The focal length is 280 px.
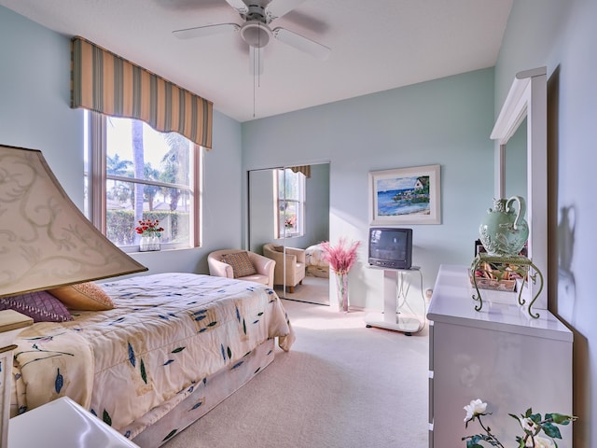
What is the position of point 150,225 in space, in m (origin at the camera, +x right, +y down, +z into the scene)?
(-1.70, 0.02, 3.22)

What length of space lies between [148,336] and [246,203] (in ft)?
11.2

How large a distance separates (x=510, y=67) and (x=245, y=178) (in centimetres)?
360

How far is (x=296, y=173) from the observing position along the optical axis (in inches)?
167

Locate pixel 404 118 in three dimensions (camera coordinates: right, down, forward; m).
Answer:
(1.30, -1.30, 3.43)

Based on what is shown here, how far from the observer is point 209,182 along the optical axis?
4043mm

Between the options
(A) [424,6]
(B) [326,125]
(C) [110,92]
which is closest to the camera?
(A) [424,6]

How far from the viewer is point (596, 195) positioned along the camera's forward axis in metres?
0.82

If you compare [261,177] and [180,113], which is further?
[261,177]

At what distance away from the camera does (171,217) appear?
11.9ft

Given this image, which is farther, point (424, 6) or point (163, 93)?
point (163, 93)

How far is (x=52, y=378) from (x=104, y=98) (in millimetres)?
2620

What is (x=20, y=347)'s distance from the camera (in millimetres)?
1057

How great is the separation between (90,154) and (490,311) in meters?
3.35

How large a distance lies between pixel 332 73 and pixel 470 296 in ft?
8.92

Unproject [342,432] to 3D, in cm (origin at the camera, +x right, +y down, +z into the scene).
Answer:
(25, 116, 155)

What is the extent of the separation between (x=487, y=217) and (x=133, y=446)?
1.53m

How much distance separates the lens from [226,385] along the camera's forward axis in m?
1.84

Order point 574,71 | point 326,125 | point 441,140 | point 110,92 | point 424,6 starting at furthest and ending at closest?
point 326,125 → point 441,140 → point 110,92 → point 424,6 → point 574,71

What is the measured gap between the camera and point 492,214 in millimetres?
1291

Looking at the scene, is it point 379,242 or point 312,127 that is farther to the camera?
point 312,127

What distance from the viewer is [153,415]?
4.51 ft

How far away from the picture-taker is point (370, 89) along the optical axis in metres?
3.50
